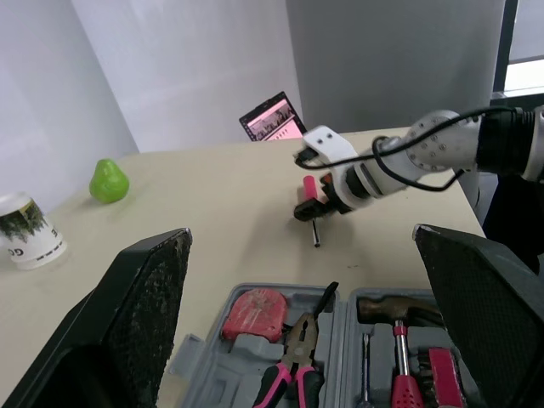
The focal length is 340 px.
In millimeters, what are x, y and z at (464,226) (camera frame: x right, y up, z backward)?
(229, -22, -398)

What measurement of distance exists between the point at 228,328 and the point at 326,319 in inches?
3.78

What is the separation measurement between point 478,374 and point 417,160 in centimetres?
29.0

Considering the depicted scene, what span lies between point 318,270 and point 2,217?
470 mm

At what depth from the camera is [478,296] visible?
0.237ft

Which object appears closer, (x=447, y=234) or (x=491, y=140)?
(x=447, y=234)

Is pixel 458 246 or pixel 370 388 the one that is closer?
pixel 458 246

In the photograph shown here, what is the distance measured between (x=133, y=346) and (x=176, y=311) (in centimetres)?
2.3

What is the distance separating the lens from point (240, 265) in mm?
433

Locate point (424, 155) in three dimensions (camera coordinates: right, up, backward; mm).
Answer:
(147, 52, -324)

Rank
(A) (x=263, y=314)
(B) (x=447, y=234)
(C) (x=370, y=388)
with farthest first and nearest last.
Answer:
1. (A) (x=263, y=314)
2. (C) (x=370, y=388)
3. (B) (x=447, y=234)

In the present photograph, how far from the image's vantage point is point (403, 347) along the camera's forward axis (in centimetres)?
27.2

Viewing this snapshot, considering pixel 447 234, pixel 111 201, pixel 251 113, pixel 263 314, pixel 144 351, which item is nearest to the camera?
pixel 144 351

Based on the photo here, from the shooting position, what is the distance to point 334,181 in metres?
0.411

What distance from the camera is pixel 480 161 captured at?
0.302 m

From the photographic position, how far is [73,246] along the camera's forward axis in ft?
1.920

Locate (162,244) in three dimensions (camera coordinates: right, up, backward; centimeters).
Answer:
(-2.6, -0.9, -7.9)

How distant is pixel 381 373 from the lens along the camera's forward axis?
262 mm

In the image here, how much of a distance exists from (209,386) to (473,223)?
0.346 meters

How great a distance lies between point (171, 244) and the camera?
0.084 metres

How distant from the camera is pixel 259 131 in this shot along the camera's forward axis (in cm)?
101.6

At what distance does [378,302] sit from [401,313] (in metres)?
0.026

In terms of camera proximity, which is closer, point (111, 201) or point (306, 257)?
point (306, 257)
